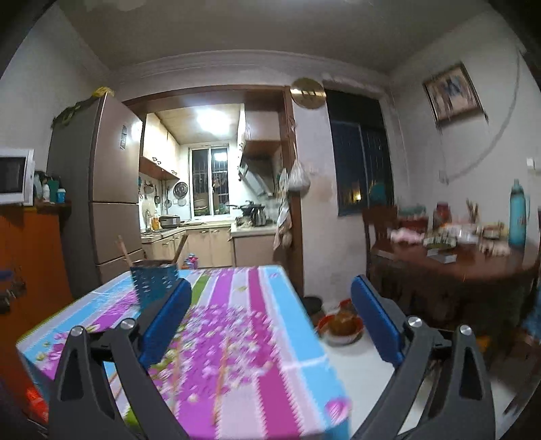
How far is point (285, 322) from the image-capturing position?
0.457 metres

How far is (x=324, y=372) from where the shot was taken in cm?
27.5

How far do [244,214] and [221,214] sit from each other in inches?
56.23

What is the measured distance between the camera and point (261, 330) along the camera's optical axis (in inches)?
16.76

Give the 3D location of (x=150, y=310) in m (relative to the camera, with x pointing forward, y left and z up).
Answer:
(0.081, 0.058, -0.042)

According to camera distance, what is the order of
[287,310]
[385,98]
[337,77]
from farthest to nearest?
[385,98] > [337,77] > [287,310]

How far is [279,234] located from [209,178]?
2.482 m

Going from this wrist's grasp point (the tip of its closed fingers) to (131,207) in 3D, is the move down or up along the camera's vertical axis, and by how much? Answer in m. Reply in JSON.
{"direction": "up", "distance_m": 0.158}

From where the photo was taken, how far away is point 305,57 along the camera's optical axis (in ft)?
5.248

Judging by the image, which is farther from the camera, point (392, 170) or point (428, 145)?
point (392, 170)

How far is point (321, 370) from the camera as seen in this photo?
281mm

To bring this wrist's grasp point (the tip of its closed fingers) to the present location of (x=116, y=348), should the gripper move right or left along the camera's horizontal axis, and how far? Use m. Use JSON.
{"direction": "left", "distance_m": 0.060}

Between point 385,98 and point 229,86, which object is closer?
point 229,86

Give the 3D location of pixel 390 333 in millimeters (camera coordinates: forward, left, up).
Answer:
(71, -52, -48)

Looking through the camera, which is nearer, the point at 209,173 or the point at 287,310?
the point at 287,310

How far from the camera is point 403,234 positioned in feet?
3.558

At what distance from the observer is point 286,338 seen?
38.8cm

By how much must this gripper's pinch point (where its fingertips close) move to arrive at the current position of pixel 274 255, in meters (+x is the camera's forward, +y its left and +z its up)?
(1.874, -0.025, -0.267)

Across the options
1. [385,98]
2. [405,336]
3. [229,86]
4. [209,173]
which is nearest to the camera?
[405,336]

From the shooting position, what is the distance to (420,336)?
60 mm

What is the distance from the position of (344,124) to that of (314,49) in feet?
2.834

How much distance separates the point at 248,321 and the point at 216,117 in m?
2.888

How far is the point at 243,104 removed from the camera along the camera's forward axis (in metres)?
1.929

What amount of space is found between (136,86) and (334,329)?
108.16 inches

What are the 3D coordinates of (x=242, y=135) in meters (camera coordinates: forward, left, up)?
(2.064, 0.311, 0.943)

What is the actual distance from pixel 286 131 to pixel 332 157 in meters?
0.481

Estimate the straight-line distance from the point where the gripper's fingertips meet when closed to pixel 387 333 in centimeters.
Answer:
7.7
